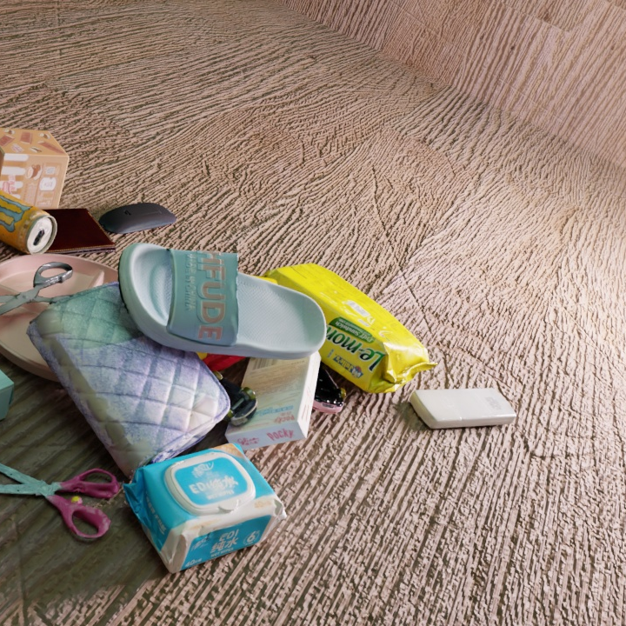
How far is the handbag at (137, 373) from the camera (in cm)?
81.4
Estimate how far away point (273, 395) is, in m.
0.89
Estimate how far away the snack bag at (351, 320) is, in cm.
105.6
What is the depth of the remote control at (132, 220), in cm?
118.0
